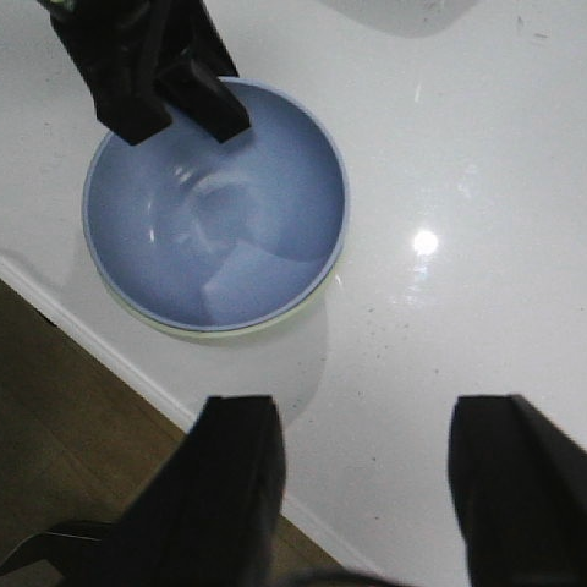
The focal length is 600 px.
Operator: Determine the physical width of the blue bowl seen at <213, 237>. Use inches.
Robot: Something like 5.3 in.
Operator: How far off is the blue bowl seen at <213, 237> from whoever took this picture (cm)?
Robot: Somewhere near 36.1 cm.
